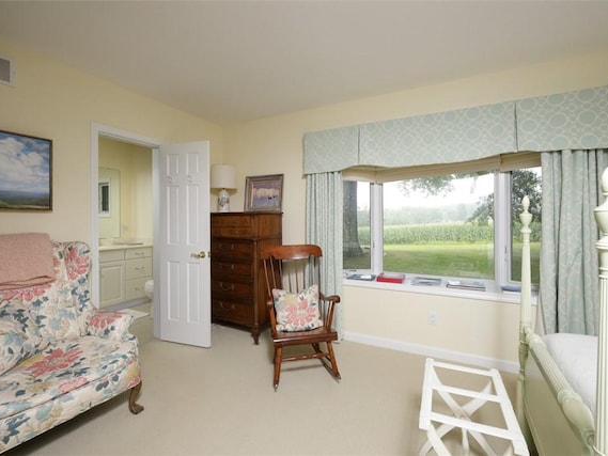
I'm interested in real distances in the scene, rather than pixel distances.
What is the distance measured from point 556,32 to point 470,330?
2.36 m

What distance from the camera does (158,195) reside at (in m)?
3.28

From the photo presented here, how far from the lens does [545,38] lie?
6.78ft

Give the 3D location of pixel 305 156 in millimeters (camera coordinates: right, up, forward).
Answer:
(14, 803, 3332)

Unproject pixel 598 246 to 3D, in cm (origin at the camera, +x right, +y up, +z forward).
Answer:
(75, -5, 74)

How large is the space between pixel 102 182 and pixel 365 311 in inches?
175

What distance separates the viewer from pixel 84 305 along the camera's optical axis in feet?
7.45

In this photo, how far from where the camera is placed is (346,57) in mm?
2322

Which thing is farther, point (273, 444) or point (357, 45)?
point (357, 45)

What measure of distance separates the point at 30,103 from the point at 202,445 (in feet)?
8.91

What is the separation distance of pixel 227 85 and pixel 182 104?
2.50ft

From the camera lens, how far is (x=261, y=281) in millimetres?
3280

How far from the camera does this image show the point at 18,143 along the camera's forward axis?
2.18 m

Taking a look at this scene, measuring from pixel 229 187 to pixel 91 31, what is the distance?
1.92 m

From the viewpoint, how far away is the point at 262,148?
3.73 m

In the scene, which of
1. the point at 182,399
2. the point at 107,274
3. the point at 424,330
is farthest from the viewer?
the point at 107,274

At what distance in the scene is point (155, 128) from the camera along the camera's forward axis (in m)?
3.21

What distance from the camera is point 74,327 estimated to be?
215cm

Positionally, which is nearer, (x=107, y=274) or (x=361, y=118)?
(x=361, y=118)

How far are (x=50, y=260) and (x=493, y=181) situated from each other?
12.4 feet

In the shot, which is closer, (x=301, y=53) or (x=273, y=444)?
(x=273, y=444)

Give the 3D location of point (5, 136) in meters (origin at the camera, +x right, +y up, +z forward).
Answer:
(-2.09, 0.65, 2.12)

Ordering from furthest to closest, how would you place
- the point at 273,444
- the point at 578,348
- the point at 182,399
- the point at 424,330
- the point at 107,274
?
the point at 107,274 > the point at 424,330 > the point at 182,399 > the point at 273,444 > the point at 578,348
